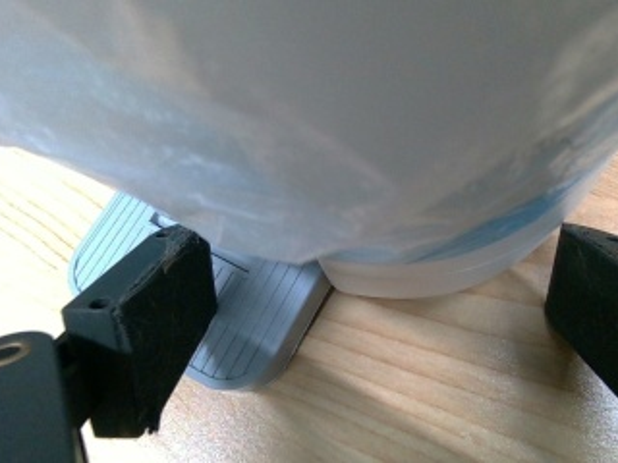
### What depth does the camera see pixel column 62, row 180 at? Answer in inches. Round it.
6 in

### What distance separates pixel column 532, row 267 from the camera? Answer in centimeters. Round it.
10 cm

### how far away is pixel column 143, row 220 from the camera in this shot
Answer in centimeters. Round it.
10 cm

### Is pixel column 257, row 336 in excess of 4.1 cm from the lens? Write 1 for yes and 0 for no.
1

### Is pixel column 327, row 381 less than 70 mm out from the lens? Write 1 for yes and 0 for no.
0

